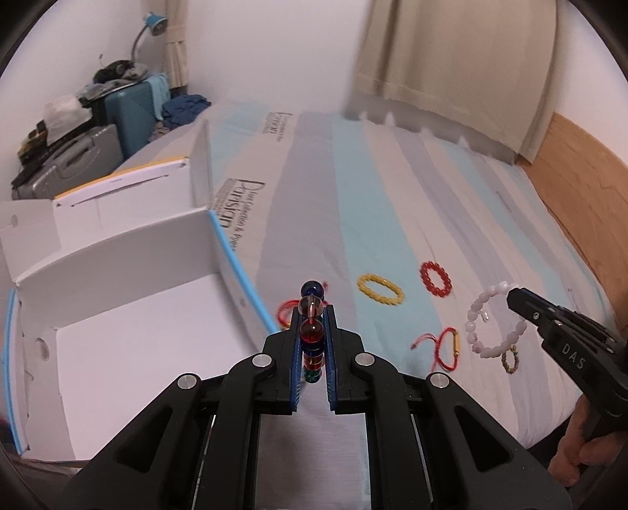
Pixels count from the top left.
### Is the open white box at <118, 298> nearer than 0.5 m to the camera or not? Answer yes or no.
Yes.

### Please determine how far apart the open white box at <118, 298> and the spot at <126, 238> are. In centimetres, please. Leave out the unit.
11.1

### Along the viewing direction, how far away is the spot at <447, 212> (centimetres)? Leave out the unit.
62.6

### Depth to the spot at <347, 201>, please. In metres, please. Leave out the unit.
0.571

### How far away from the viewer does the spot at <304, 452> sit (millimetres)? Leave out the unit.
208

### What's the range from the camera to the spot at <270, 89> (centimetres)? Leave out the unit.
96.6

